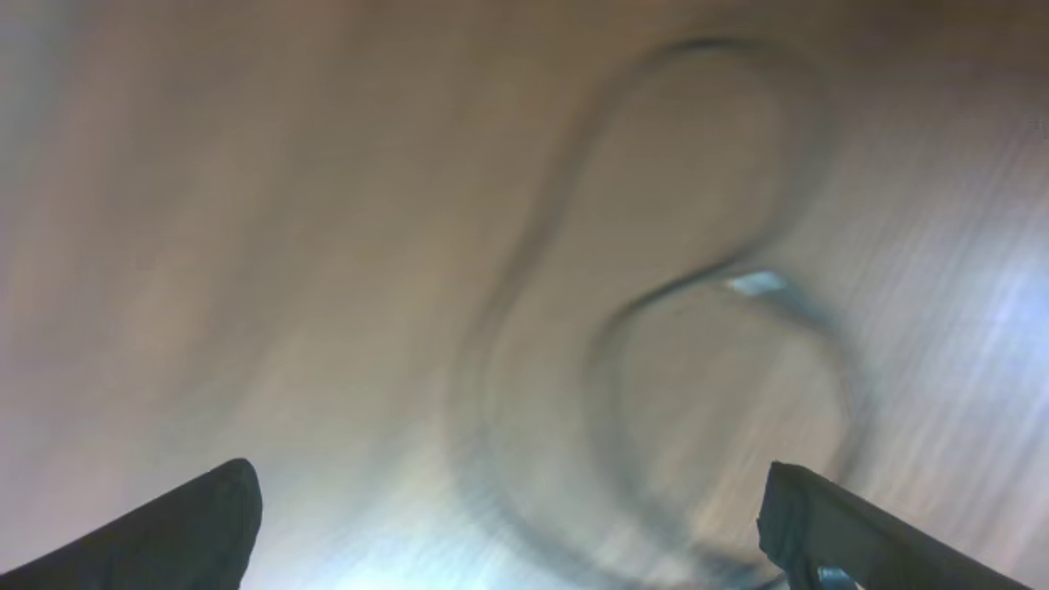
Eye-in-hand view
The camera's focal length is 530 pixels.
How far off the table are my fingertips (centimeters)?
approximately 18.4 cm
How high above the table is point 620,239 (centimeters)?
approximately 0.0 cm
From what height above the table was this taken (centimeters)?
approximately 27.8 cm
